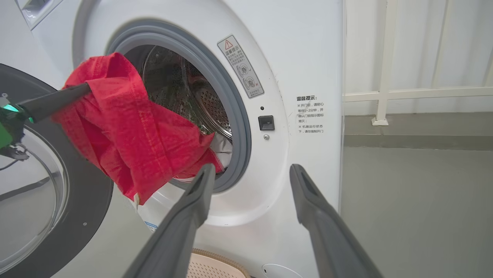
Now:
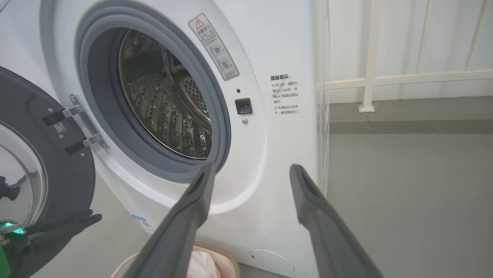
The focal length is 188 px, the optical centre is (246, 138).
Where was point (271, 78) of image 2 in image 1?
[297, 98]
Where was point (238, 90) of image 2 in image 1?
[261, 107]
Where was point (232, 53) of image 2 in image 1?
[259, 73]
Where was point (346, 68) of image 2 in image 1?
[360, 81]
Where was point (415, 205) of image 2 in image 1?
[432, 224]
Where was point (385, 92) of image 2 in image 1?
[399, 106]
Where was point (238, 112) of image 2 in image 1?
[261, 129]
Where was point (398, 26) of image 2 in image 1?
[413, 41]
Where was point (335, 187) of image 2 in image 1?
[348, 202]
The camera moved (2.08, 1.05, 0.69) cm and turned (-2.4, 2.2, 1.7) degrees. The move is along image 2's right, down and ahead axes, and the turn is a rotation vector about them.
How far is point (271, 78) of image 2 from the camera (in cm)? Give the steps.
Same point in image 1: (297, 98)
Lens distortion: small
With the camera's turn undone = (297, 98) rotated by (2.4, -2.2, -1.7) degrees = (288, 89)
Shift in x = 288 - 271 = 17 px
Pixels from centre = 288 - 246 = 42 px
Depth = (focal length × move right - pixels from centre × move ahead) / shift = (188 × 2.08 - 42 × 0.69) / 17 = (391.04 - 28.98) / 17 = 362.06 / 17 = 21.3 cm
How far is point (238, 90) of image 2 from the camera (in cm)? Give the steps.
Same point in image 1: (261, 107)
Lens distortion: small
With the camera's turn undone = (261, 107) rotated by (2.4, -2.2, -1.7) degrees = (253, 99)
Shift in x = 253 - 238 = 15 px
Pixels from centre = 253 - 246 = 7 px
Depth = (focal length × move right - pixels from centre × move ahead) / shift = (188 × 2.08 - 7 × 0.69) / 15 = (391.04 - 4.83) / 15 = 386.21 / 15 = 25.7 cm
